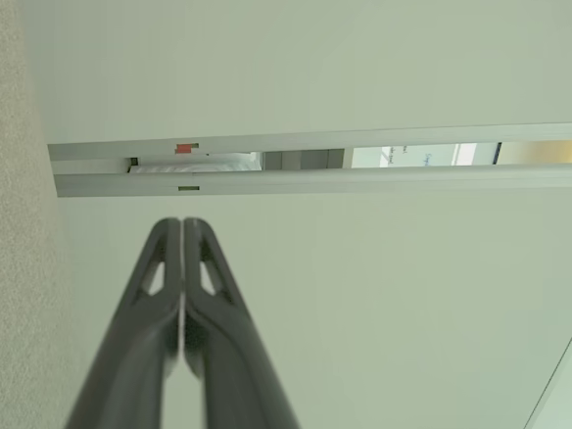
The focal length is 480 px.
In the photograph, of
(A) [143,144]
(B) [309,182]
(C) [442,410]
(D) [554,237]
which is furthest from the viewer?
(C) [442,410]

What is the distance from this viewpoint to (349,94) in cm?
74.6

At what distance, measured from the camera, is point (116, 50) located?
2.127 ft

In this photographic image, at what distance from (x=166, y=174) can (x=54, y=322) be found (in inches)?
16.51

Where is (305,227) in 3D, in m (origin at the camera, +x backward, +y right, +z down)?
(-0.882, 0.032, 0.022)

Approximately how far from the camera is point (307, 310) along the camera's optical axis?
0.989m

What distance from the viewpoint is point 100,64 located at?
25.73 inches

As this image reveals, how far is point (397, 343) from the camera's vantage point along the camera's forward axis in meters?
1.073

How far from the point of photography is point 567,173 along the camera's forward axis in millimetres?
916

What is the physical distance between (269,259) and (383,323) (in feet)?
0.953

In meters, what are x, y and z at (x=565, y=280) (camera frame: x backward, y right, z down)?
(-1.050, 0.522, 0.125)

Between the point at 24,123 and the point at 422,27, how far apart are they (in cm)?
56.7

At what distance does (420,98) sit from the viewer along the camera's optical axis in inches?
30.27

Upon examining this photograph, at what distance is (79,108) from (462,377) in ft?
3.231

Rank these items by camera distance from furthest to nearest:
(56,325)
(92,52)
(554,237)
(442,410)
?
(442,410) → (554,237) → (92,52) → (56,325)

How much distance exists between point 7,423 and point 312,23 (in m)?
0.608

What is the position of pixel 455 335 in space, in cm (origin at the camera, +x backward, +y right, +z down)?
(-108.6, 33.9, 24.7)

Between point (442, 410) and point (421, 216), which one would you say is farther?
point (442, 410)

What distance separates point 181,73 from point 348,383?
77.7 centimetres

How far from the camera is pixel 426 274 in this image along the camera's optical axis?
986 millimetres

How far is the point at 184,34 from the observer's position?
65.6 cm

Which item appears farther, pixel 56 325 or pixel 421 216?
pixel 421 216
